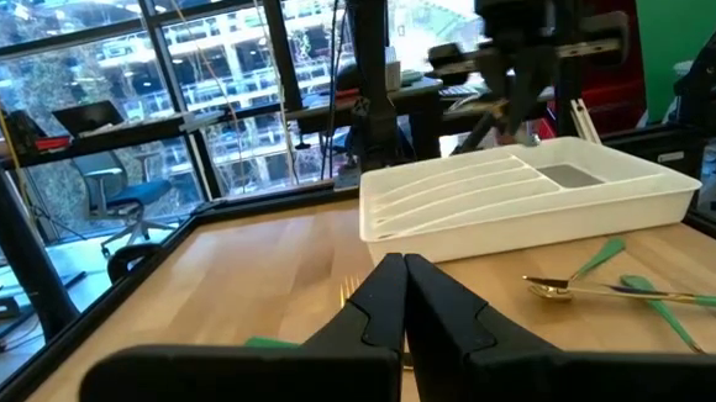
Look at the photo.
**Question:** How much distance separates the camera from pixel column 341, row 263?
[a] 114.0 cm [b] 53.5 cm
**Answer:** b

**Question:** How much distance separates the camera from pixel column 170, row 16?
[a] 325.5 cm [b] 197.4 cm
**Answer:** a

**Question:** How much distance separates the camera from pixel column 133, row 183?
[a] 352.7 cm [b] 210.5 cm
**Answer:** a

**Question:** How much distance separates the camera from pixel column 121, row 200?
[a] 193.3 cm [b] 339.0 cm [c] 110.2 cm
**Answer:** b

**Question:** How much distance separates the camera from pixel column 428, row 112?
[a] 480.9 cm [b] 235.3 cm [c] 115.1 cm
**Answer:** c

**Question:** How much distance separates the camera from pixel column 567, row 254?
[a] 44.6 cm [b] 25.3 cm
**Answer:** a

